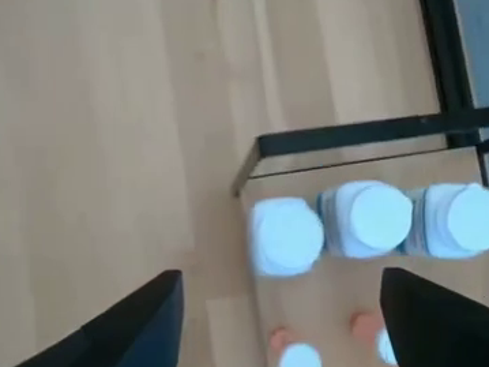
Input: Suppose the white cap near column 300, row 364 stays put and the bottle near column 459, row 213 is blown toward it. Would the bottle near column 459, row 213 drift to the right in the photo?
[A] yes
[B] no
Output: [B]
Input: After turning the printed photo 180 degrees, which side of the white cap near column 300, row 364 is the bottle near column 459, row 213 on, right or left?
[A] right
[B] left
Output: [B]
